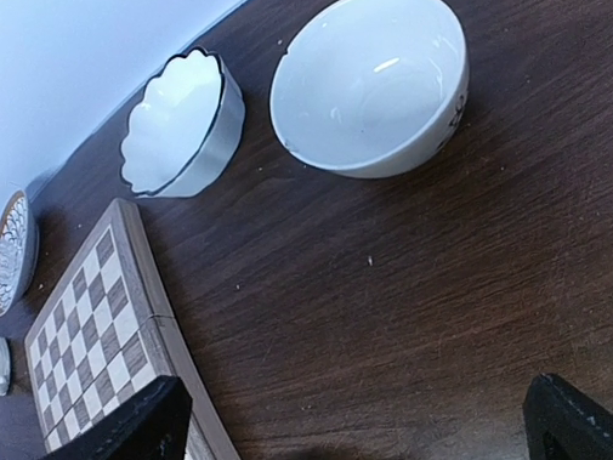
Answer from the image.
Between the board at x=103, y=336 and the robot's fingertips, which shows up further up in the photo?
the board at x=103, y=336

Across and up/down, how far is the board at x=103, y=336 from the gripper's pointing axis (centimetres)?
left: 22.8 centimetres / down: 16.3 centimetres

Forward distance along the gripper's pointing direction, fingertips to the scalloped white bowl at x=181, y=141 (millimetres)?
286 millimetres

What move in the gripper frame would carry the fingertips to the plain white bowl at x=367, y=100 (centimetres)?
right: 0.8 centimetres / up: 3.5 centimetres / forward: 19.5 centimetres

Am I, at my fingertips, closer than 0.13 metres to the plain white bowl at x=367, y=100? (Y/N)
N

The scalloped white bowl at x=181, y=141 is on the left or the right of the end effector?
left

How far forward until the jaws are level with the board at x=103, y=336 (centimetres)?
16.9 centimetres

